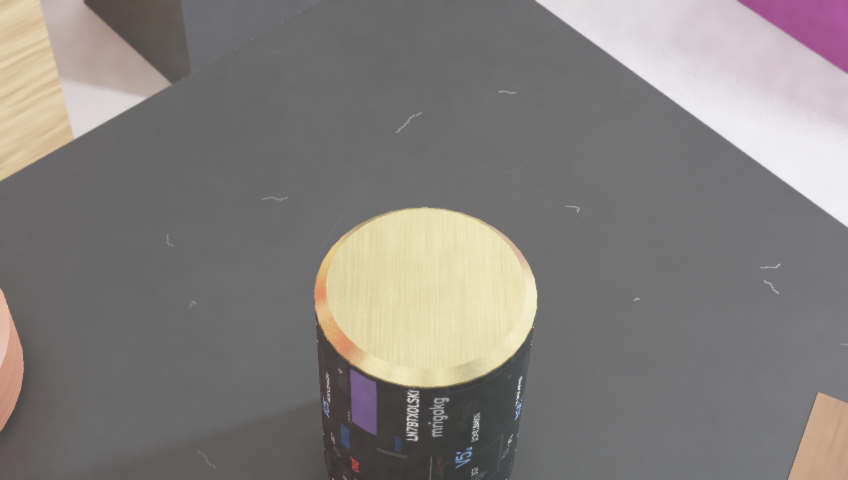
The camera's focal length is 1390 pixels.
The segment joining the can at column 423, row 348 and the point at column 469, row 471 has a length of 6.7 cm.
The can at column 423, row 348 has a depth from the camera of 44.4 cm.
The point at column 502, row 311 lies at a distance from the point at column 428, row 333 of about 2.6 cm.
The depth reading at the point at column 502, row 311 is 45.4 cm.
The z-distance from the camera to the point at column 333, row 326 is 45.0 cm.
